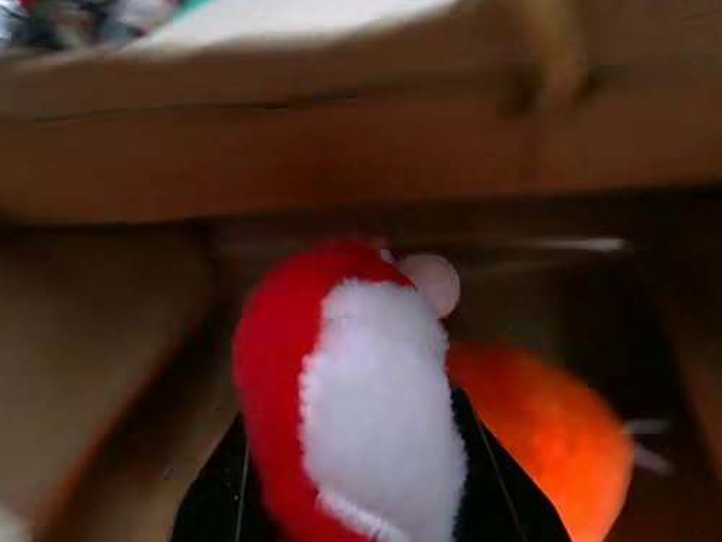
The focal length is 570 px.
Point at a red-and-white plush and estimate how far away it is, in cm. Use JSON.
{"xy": [358, 449], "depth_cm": 5.6}
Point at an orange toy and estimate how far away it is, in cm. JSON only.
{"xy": [559, 430], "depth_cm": 15.1}
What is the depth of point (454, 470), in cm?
6.3
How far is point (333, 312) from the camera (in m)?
0.061
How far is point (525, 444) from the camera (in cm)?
14.9
